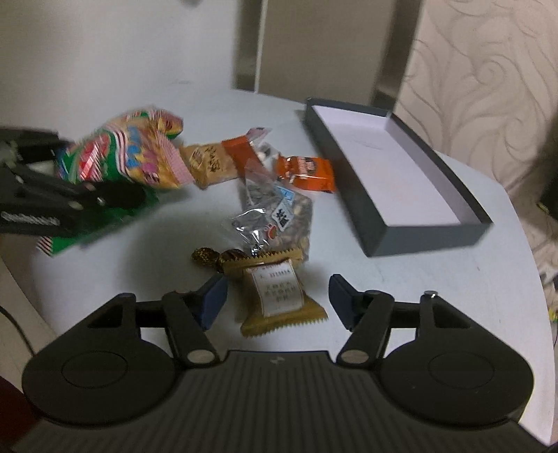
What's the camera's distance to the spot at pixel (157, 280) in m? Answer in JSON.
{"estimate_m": 0.186}
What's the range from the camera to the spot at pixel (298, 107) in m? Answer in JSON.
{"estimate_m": 0.475}
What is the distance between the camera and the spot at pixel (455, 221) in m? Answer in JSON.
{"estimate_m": 0.281}
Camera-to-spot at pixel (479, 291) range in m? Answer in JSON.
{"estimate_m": 0.208}
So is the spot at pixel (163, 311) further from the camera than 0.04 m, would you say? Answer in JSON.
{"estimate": true}
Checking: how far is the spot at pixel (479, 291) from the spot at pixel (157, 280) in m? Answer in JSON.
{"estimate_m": 0.313}
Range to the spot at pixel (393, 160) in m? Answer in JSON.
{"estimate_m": 0.370}
